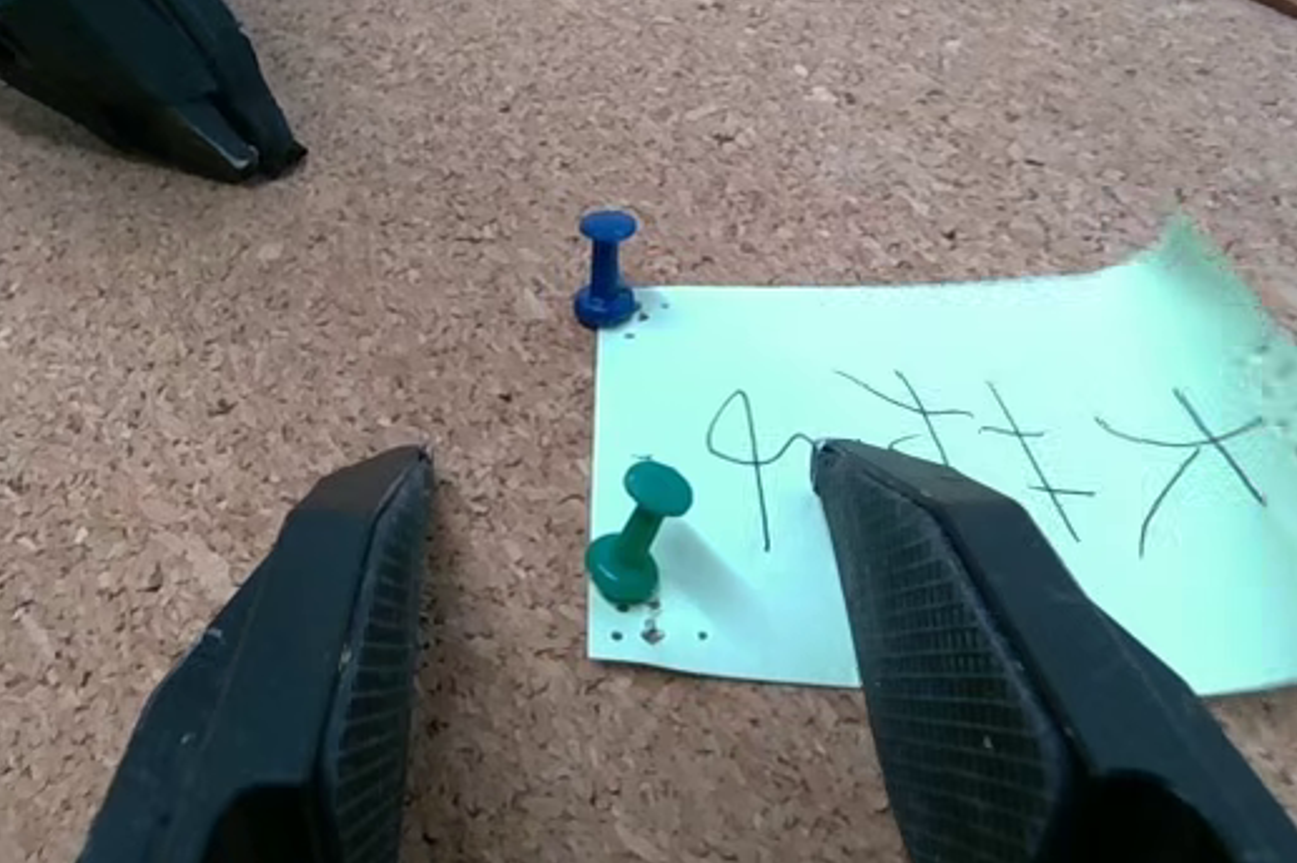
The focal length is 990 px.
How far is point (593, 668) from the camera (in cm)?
9.4
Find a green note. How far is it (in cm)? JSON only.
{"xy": [896, 352], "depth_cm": 11.7}
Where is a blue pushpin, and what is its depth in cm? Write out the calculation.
Location: (608, 269)
Endpoints: (605, 209), (605, 327)
Size in the image = 327 − 209 = 118 px
Actual size ≈ 1.4 cm
Depth = focal length × actual size ÷ size in the image = 990 × 1.4 ÷ 118 = 11.7 cm
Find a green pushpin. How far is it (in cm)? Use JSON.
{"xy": [633, 540], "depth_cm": 9.5}
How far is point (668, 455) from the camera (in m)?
0.109
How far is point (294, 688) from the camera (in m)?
0.068
